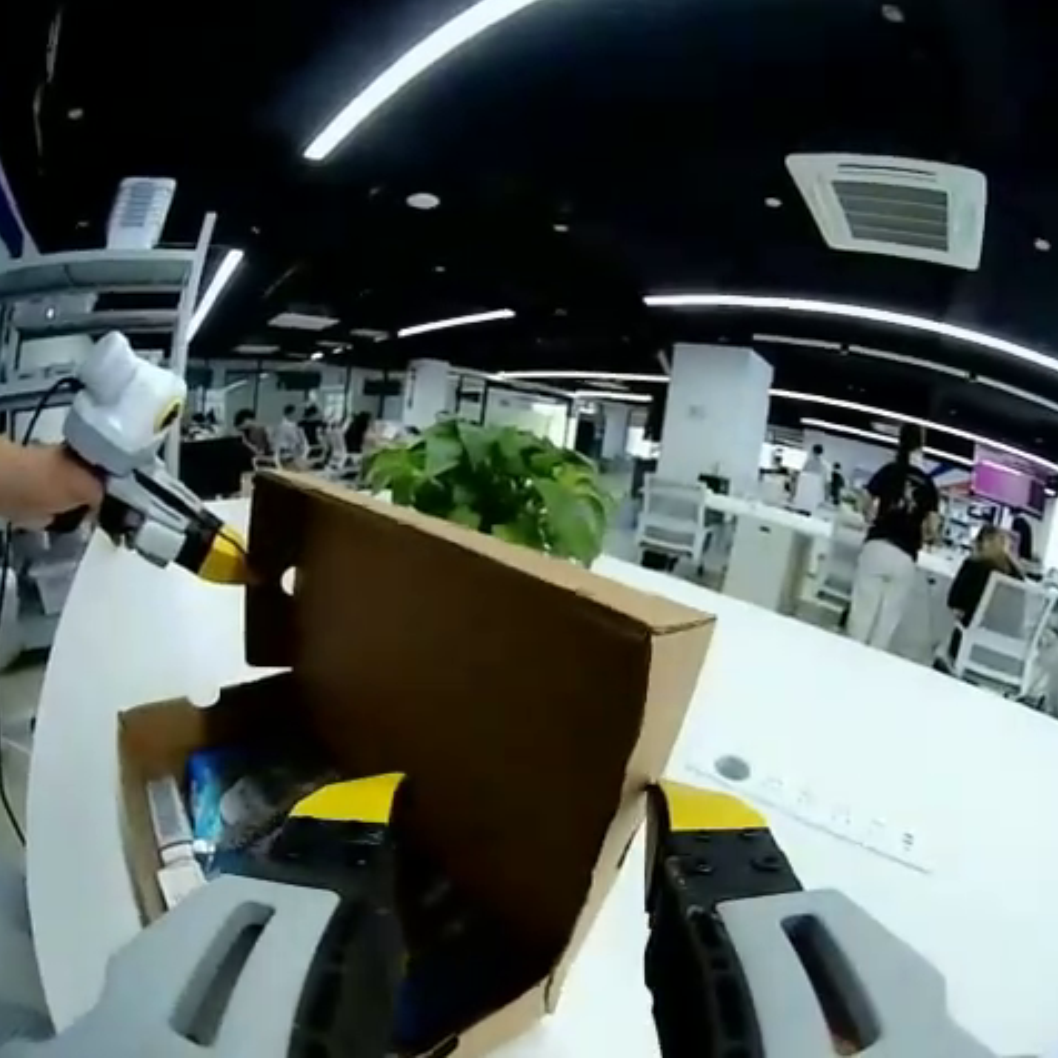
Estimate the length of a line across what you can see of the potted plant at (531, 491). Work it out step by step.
Actual span ≈ 32.3 cm
Edge pixels: (399, 446), (607, 517)
Span in the image = sqrt((607 - 399)^2 + (517 - 446)^2) = 220 px
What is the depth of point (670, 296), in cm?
363.7
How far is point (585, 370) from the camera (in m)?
5.389
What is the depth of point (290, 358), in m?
5.246
